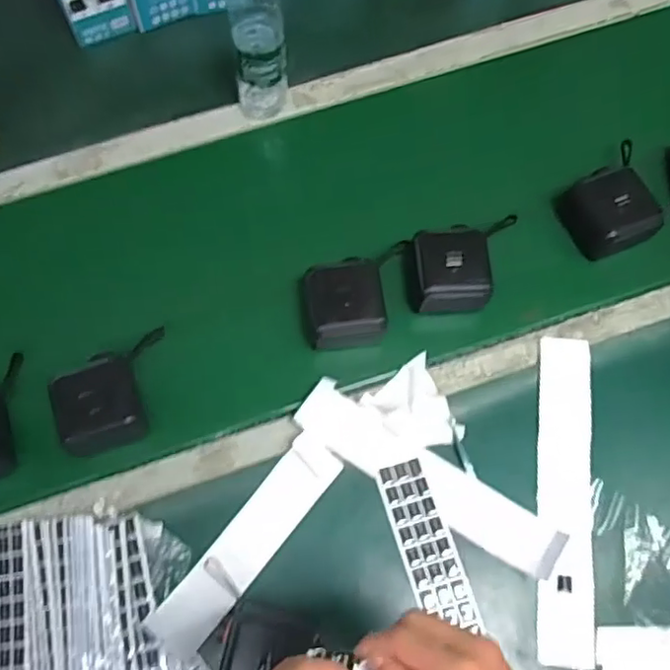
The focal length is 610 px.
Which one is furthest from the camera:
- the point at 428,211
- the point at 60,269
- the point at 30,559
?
the point at 428,211

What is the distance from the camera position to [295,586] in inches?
23.45

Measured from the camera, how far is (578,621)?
2.024ft

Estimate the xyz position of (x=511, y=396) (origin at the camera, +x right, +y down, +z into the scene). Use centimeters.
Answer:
(19.9, 7.1, 70.2)

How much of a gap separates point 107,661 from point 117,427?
232mm

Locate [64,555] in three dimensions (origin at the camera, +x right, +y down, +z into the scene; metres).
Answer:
(-0.285, 0.232, 0.612)

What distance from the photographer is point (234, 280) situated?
2.954ft

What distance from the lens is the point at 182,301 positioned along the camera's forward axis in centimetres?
85.4

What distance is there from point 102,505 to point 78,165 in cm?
46.1

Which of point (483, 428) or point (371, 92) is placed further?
point (371, 92)

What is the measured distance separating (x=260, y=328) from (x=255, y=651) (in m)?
0.484

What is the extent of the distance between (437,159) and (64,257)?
553mm

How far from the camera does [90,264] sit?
77.0 centimetres

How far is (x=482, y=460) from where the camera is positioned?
67.6 cm

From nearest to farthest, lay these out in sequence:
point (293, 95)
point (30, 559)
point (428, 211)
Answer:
point (30, 559)
point (293, 95)
point (428, 211)

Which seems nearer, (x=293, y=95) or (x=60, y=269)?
(x=60, y=269)

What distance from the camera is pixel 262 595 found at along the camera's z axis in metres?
0.584

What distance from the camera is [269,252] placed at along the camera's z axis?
3.024 feet

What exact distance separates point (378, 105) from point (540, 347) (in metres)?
0.431

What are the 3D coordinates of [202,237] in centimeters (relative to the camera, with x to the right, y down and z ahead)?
(-19.2, -13.8, 87.1)

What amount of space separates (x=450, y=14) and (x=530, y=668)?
36.31 inches

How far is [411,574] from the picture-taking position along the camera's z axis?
633mm

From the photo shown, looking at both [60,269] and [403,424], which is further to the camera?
[60,269]
